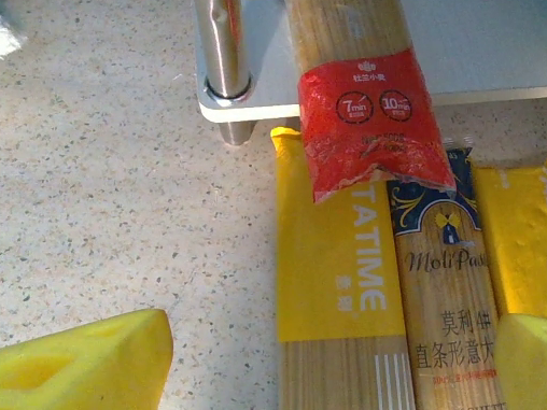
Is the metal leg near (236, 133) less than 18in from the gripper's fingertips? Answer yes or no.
yes
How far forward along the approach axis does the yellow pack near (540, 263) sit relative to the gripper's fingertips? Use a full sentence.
Along the tool axis, the yellow pack near (540, 263) sits beyond the tool tip by 6.5in.
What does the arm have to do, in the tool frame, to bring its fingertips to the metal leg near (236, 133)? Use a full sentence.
Using the gripper's own axes, the move from the fingertips to the metal leg near (236, 133) is 2.7in left, 1.3in down and 8.4in forward.
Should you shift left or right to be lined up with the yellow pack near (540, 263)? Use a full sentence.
The yellow pack near (540, 263) lies to the gripper's right.
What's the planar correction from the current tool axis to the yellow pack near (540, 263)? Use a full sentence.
The in-plane displacement from the gripper axis to the yellow pack near (540, 263) amounts to 5.6in right and 4.2in down.
